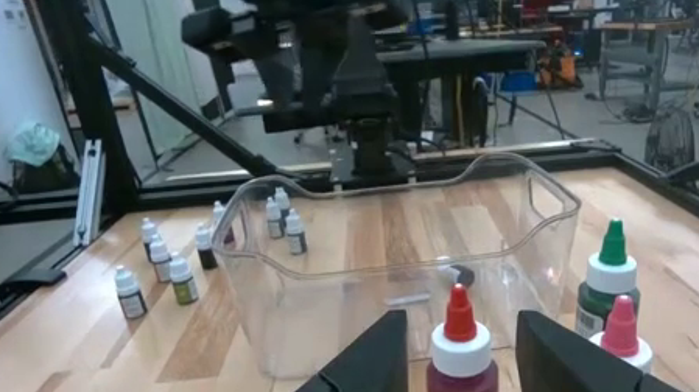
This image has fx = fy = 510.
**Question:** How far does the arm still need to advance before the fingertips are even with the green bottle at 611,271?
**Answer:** approximately 16.5 centimetres

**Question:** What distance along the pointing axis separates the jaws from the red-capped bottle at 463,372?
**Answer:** approximately 9.3 centimetres

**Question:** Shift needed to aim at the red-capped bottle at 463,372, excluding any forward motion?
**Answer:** right: 1.1 centimetres, down: 7.7 centimetres

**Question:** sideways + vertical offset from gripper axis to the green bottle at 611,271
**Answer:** right: 10.1 centimetres, down: 6.0 centimetres

